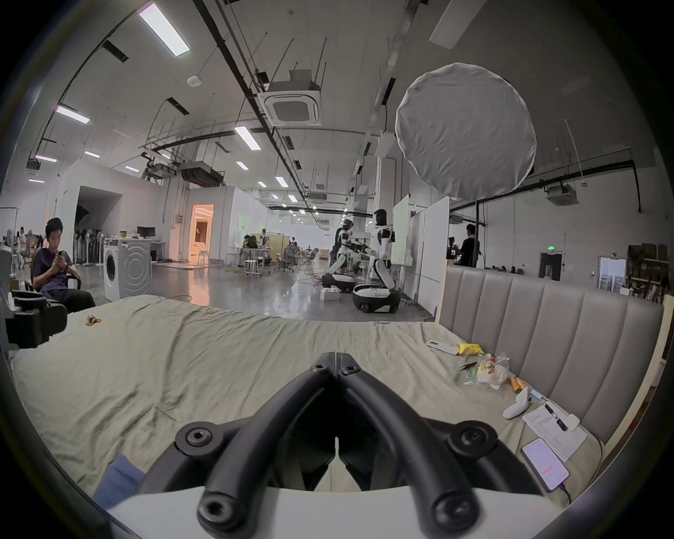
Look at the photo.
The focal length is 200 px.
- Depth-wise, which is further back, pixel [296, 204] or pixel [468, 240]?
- pixel [296, 204]
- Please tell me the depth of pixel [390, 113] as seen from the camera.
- 3.62 m
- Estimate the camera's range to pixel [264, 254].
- 6.19 m
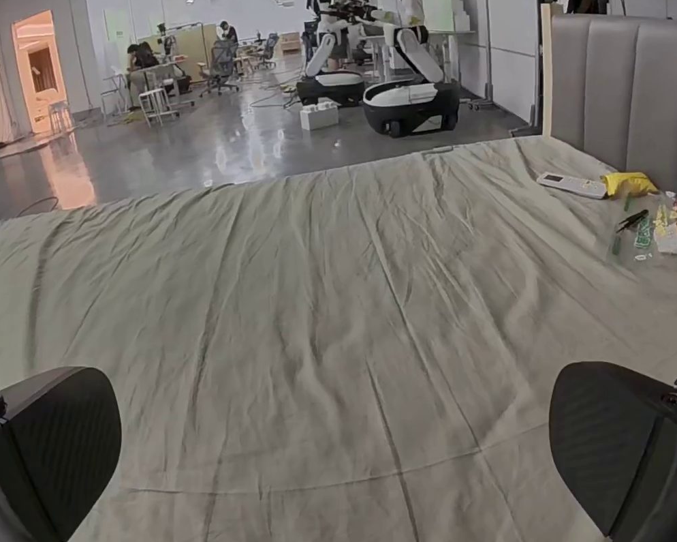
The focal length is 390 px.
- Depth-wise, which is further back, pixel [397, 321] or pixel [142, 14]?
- pixel [142, 14]
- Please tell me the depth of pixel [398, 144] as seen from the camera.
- 2.57 m
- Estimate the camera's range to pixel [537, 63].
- 2.10 m
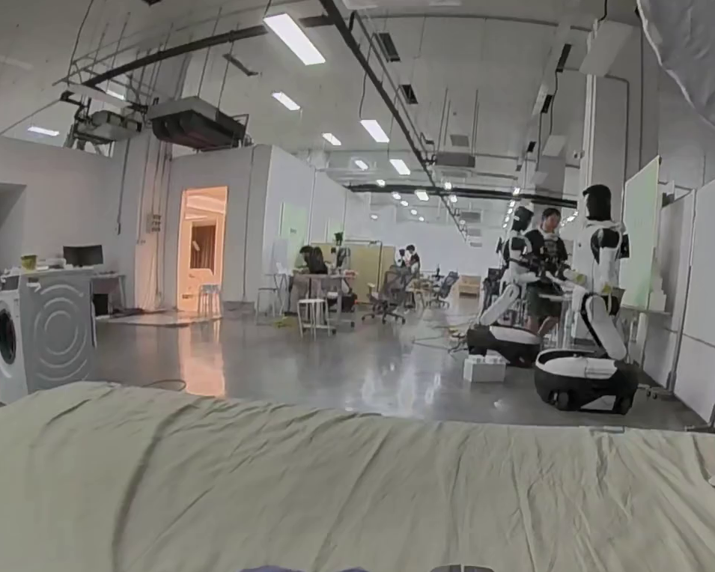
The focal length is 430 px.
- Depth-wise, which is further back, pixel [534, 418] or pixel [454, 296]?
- pixel [454, 296]
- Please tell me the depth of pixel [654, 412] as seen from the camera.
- 2.33 m
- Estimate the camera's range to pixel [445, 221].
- 7.51 m
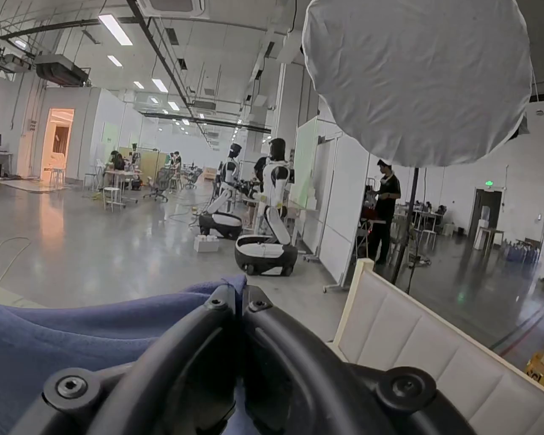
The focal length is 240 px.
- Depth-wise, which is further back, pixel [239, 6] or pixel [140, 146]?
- pixel [140, 146]
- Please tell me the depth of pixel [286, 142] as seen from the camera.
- 5.73 m
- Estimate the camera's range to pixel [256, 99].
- 6.61 m
